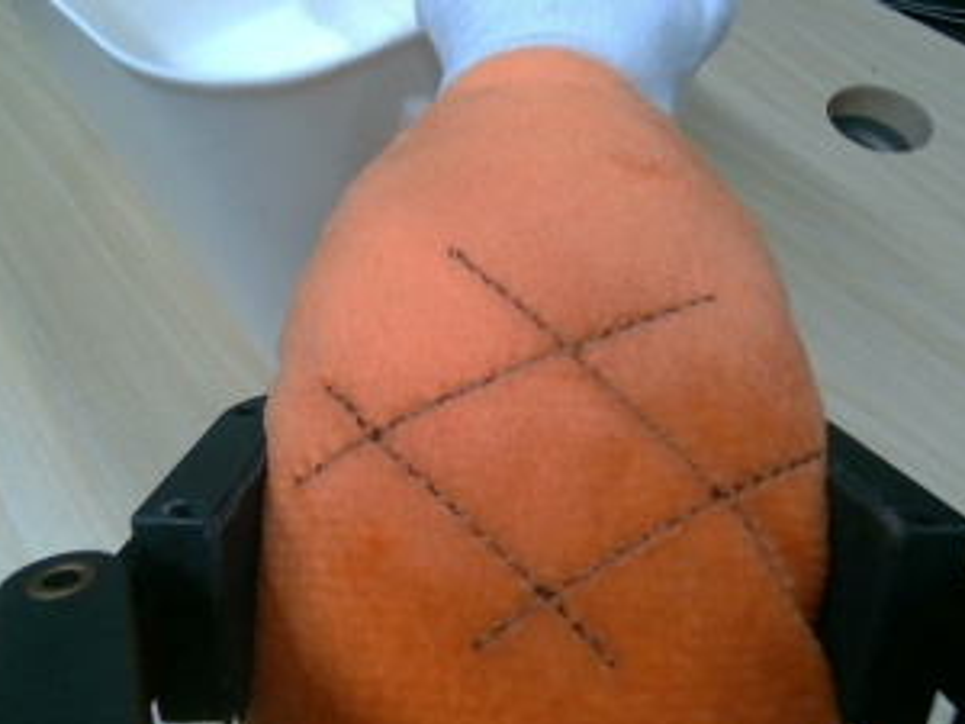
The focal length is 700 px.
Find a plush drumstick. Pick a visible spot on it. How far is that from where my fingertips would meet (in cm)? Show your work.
Where the fingertips would meet: at (501, 426), depth ≈ 11.2 cm
Plush drumstick: at (545, 538), depth ≈ 6.8 cm
Ahead = object depth − fingertip depth = 6.8 − 11.2 = -4.4 cm
Right of the fingertips ≈ 0.1 cm
Down from the fingertips ≈ 0.8 cm
Total distance = √(ahead² + right² + down²) = √((-4.4)² + 0.1² + 0.8²) = 4.5 cm
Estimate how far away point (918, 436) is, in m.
0.257
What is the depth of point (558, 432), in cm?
6.9
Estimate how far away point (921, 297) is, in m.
0.288
